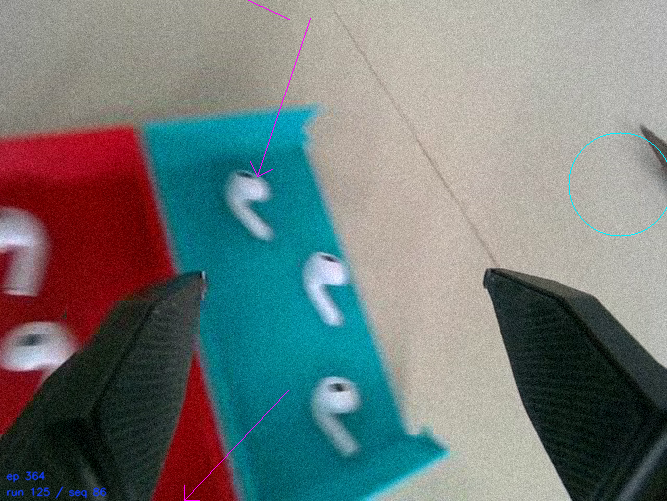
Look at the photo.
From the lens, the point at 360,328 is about 21.3 cm away.
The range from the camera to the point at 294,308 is 20.5 cm.
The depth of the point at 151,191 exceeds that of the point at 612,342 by 11.8 cm.
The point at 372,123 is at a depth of 27.1 cm.
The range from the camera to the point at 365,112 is 27.2 cm.
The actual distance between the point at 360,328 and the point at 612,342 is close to 15.4 cm.
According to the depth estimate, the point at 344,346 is 20.6 cm from the camera.
